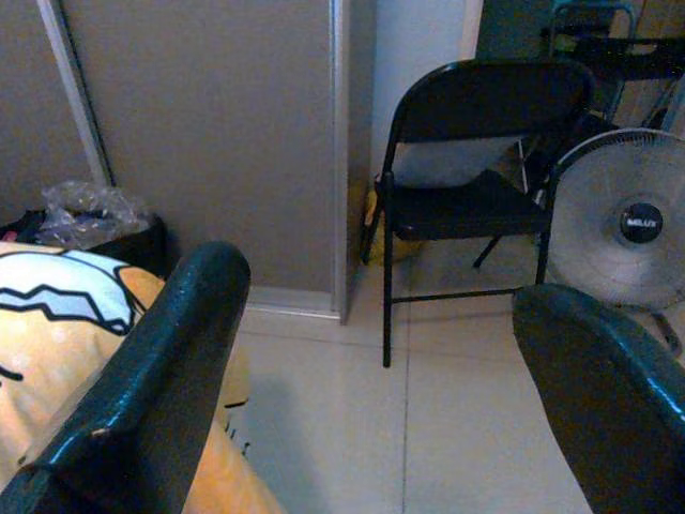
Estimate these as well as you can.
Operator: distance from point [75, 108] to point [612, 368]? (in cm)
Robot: Point [75, 108] and point [612, 368] sit about 122.7 cm from each other.
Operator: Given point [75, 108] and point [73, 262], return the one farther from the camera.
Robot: When point [75, 108] and point [73, 262] are compared by camera distance, the farther is point [75, 108].
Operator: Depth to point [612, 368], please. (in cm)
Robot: The estimated depth of point [612, 368] from the camera is 7.0 cm.
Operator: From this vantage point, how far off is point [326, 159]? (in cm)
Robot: From the viewpoint of this photo, point [326, 159] is 102.0 cm away.
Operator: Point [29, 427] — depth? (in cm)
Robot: From the lens, point [29, 427] is about 30.3 cm away.
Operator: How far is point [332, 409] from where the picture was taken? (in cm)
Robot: The distance between the lens and point [332, 409] is 96.8 cm.
